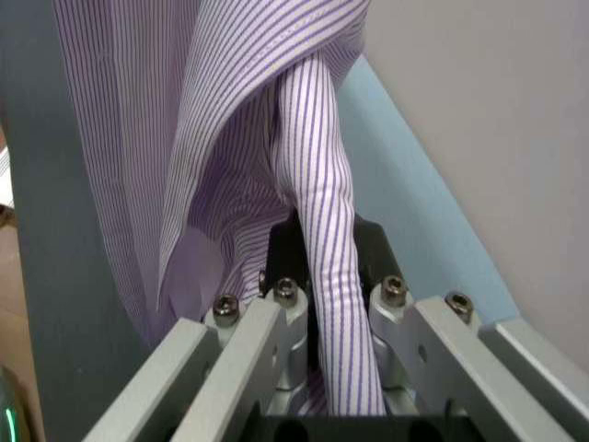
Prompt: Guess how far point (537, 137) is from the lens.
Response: About 54.0 cm.

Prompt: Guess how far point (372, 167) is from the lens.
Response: About 71.5 cm.

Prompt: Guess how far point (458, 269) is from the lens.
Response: About 60.6 cm.

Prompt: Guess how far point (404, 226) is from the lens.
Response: About 67.0 cm.

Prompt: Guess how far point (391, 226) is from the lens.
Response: About 68.6 cm.

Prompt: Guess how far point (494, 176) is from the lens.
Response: About 60.1 cm.

